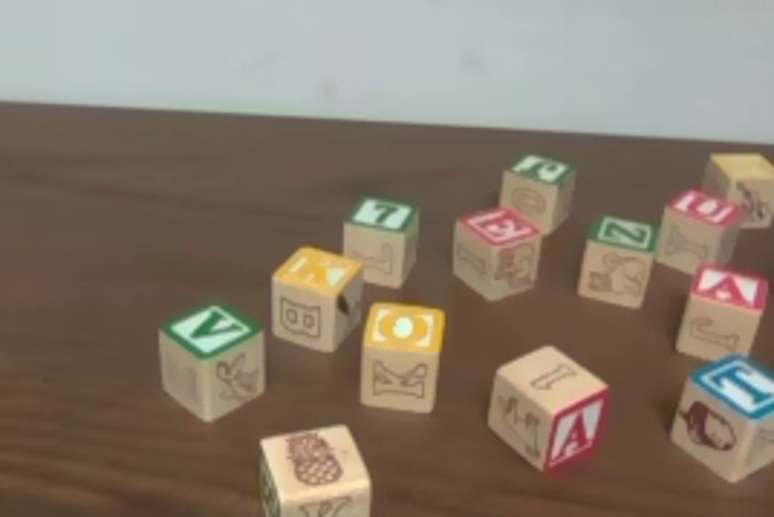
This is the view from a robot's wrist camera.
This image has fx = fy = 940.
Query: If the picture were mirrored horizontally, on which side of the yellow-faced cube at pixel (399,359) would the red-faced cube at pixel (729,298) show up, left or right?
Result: Left
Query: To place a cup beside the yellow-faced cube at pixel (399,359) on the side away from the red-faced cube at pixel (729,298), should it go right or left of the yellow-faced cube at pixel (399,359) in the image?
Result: Left
